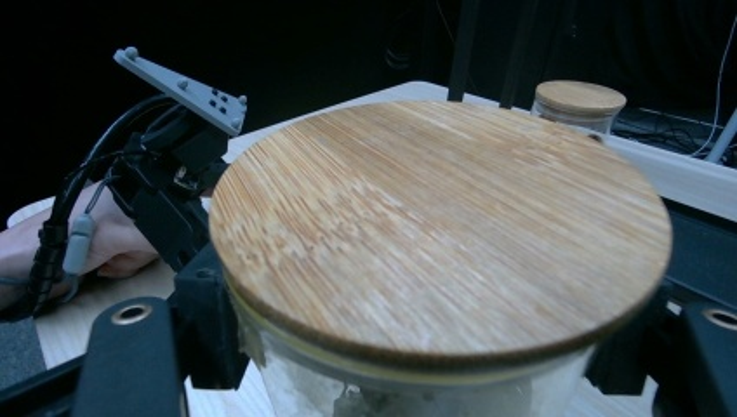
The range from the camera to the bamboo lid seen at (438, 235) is 0.070 metres.
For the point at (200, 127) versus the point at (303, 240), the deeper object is the point at (200, 127).
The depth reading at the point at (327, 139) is 0.100 metres.
